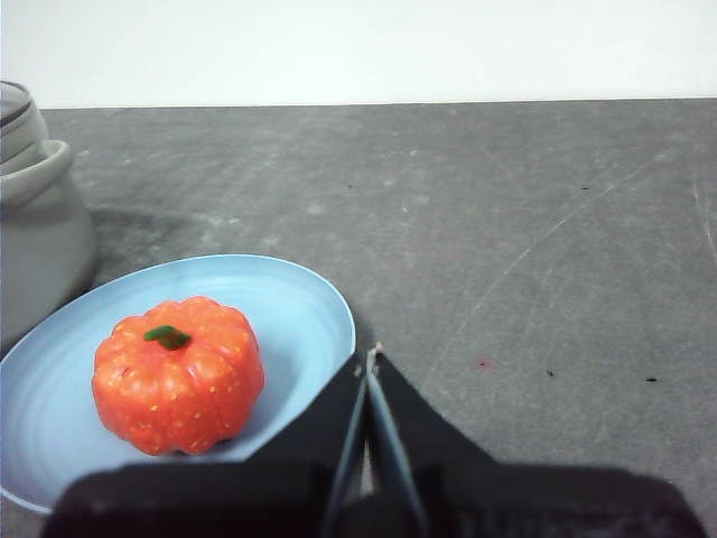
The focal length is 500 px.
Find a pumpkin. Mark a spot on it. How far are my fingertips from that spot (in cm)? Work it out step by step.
Where the fingertips would meet: at (367, 364), depth ≈ 13.4 cm
Pumpkin: at (177, 380), depth ≈ 22.5 cm
Forward = object depth − fingertip depth = 22.5 − 13.4 = 9.1 cm
Right of the fingertips ≈ -8.4 cm
Down from the fingertips ≈ 2.4 cm
Total distance = √(forward² + right² + down²) = √(9.1² + (-8.4)² + 2.4²) = 12.6 cm
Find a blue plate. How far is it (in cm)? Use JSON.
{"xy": [56, 439], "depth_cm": 26.4}
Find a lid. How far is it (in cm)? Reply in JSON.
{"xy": [11, 95], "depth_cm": 34.7}
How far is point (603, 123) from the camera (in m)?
0.60
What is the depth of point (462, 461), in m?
0.08
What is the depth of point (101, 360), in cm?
23.8
